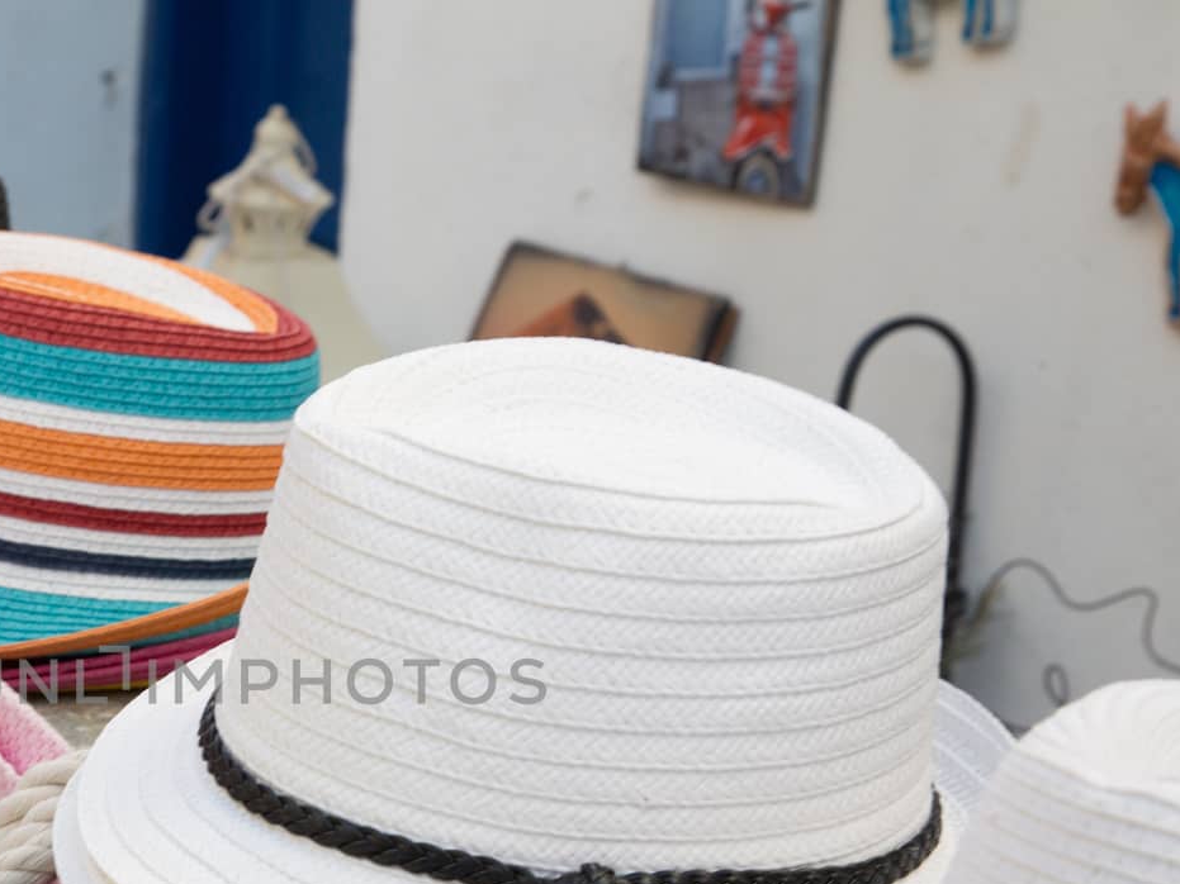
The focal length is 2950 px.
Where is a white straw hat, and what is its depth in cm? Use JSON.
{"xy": [600, 712], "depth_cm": 67.8}
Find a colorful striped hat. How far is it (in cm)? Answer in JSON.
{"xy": [12, 448], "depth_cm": 92.4}
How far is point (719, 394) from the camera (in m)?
0.756
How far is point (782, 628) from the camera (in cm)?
67.5
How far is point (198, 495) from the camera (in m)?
0.940
